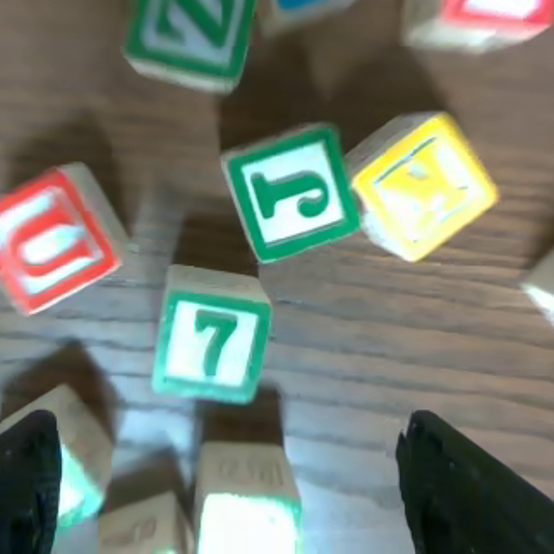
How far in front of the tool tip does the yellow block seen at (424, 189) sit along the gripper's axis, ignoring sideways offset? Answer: 2.9 in
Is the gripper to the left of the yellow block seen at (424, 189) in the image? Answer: yes
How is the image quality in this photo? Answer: The image is somewhat soft and blurry, with bright glare on some surfaces.
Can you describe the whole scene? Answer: Several toy blocks with green, red and yellow painted faces lie spread over a brown wood-grain surface. Some are cut off by the edges of the photo. Two dark gripper fingers reach in from the lower left and lower right.
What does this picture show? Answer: It shows colorful letter and number blocks scattered on a wood-grain surface, with dark gripper fingers at the bottom edge.
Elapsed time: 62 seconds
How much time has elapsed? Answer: 62 seconds have elapsed.
